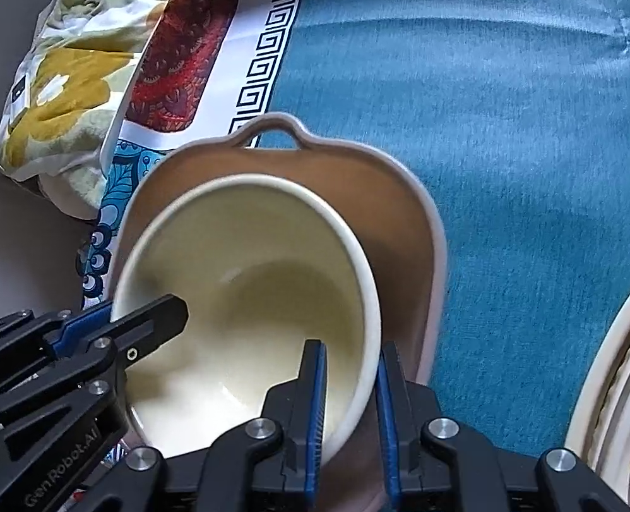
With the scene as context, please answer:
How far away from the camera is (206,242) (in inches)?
6.38

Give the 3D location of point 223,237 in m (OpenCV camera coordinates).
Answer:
(-0.039, -0.008, 0.161)

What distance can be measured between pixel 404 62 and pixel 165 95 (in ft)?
0.592

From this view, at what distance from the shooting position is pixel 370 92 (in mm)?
204

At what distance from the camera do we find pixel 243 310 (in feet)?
0.572

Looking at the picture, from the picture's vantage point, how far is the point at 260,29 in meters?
0.255

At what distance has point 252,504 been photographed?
0.064 meters

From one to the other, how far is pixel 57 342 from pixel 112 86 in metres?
0.587

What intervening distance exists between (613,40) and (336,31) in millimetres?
176

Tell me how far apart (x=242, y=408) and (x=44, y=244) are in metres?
1.041

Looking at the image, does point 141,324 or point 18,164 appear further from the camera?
point 18,164

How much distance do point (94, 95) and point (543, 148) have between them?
665mm

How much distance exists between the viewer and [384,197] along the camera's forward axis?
0.420ft

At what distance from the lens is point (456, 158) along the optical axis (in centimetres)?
17.7

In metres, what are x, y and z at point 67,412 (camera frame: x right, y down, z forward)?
(-0.075, 0.046, 0.091)

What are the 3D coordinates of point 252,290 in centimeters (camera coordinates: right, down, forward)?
(-2.8, 1.5, 17.3)

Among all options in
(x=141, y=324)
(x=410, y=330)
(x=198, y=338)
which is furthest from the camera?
(x=198, y=338)

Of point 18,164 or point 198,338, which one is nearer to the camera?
point 198,338

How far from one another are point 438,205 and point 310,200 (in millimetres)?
76

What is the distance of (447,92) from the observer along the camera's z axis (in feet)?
0.607

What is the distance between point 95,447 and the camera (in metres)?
0.089

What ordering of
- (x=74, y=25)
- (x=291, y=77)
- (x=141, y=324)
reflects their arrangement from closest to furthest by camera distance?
(x=141, y=324), (x=291, y=77), (x=74, y=25)
